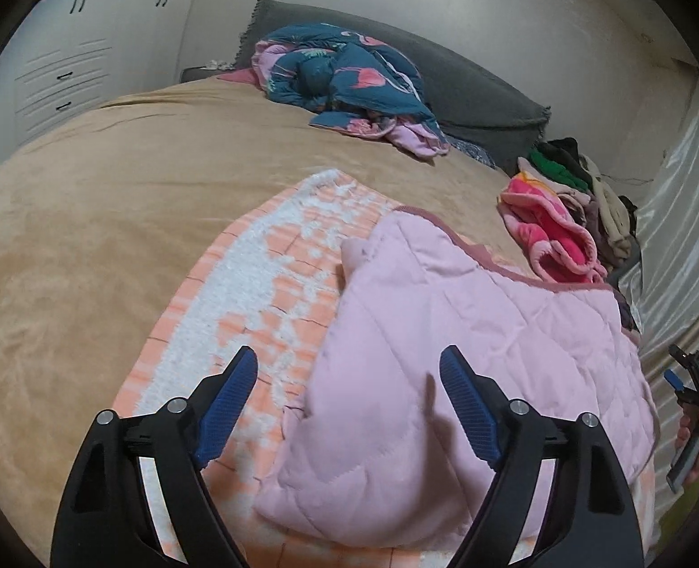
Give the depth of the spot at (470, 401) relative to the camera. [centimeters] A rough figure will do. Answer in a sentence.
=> From the viewpoint of this photo, the spot at (470, 401) is 8 cm away.
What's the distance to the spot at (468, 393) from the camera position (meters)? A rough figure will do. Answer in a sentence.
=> From the lens, the spot at (468, 393) is about 0.09 m away.
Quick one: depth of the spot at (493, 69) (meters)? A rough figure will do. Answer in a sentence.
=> The distance between the lens and the spot at (493, 69) is 1.31 m.
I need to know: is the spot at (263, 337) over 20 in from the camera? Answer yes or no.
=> no
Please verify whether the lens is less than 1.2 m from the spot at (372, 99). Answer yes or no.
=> yes
